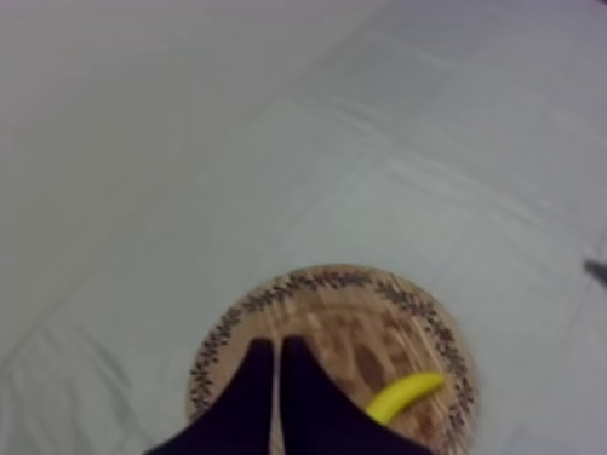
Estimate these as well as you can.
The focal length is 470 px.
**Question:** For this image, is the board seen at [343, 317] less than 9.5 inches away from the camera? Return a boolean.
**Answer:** false

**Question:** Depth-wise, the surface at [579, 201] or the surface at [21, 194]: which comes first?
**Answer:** the surface at [21, 194]

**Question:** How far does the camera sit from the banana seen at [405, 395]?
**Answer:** ~17.5 inches

